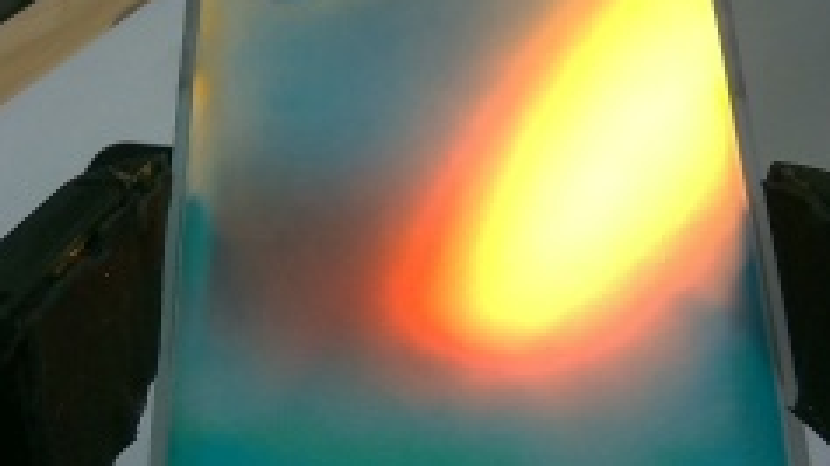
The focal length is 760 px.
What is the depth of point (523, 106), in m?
0.083
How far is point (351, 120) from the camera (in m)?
0.083
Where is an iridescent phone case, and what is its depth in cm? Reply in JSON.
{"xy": [471, 404], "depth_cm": 7.5}
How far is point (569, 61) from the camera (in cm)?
8.5
